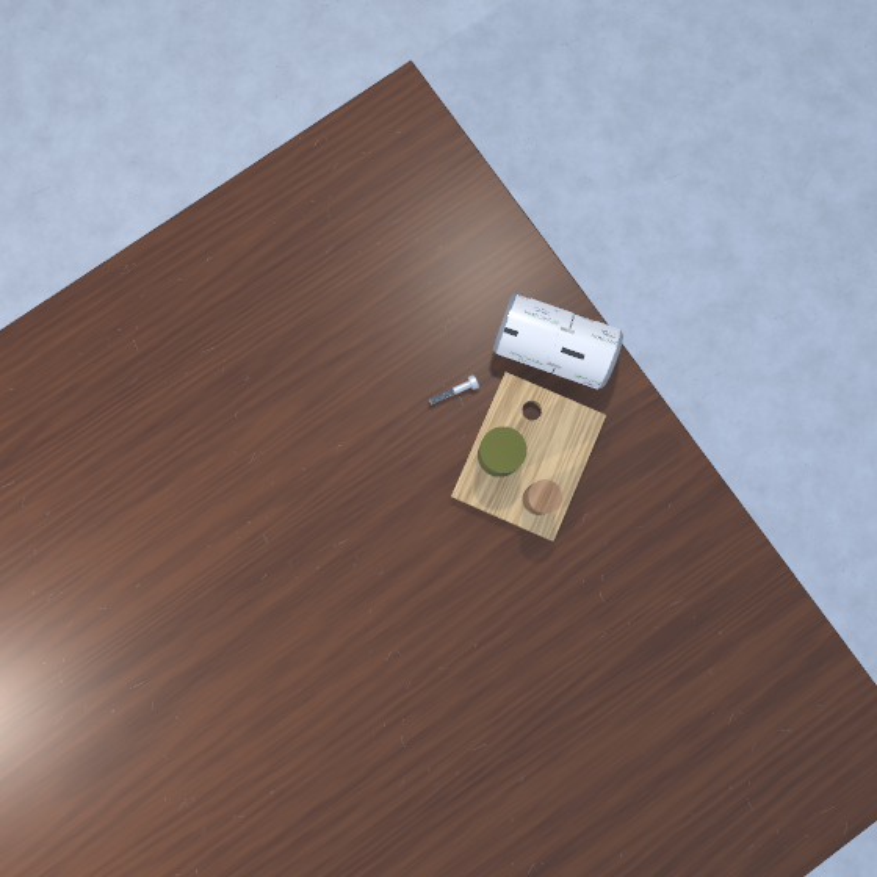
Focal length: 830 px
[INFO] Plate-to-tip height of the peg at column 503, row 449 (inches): 2.1 inches
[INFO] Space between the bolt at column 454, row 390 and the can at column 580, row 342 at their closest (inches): 1.3 inches
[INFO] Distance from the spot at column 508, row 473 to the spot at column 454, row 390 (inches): 4.4 inches
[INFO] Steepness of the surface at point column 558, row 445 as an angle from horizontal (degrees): 0 degrees
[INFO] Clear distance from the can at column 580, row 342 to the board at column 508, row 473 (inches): 0.6 inches
